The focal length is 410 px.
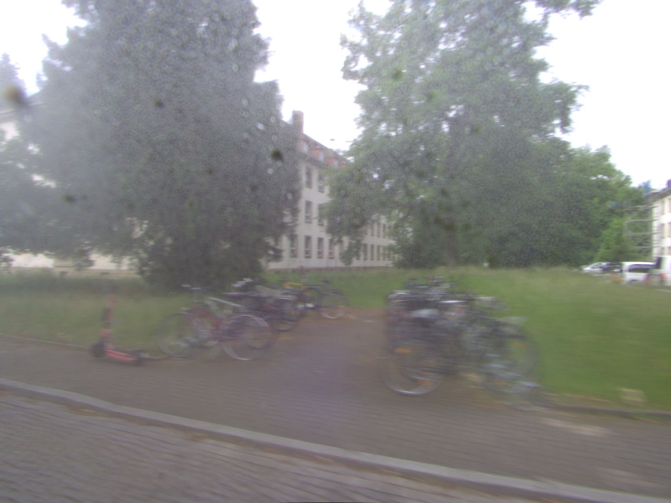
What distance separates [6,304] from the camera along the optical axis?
381 inches

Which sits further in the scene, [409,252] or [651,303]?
[409,252]

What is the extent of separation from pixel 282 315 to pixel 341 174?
61.6 ft

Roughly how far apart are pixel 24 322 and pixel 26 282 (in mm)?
10540

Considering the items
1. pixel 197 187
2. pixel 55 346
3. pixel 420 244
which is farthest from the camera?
pixel 420 244

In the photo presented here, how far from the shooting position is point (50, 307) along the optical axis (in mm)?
9373

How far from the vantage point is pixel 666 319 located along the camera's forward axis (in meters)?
5.20

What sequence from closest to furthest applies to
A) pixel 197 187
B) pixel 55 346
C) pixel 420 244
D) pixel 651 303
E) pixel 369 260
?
1. pixel 651 303
2. pixel 55 346
3. pixel 197 187
4. pixel 420 244
5. pixel 369 260

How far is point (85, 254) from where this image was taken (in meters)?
13.7

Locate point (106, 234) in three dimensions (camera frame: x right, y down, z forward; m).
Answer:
(-6.43, -0.47, 11.41)

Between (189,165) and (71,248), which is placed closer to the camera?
(189,165)

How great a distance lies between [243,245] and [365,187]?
56.7ft

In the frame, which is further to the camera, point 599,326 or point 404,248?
point 404,248

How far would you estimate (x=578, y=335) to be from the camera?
5.16 m

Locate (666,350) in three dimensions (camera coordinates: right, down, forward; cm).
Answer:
(397, 114, 504)

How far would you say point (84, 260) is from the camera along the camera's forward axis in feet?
41.5

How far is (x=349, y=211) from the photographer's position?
2976cm

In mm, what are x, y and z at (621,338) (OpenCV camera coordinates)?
(3866, 1132, 5656)

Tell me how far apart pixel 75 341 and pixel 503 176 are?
23.7 metres

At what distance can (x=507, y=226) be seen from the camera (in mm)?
36503

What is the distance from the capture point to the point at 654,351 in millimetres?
5273

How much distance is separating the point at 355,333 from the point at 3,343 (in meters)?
6.83

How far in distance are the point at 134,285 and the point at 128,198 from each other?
8576 millimetres
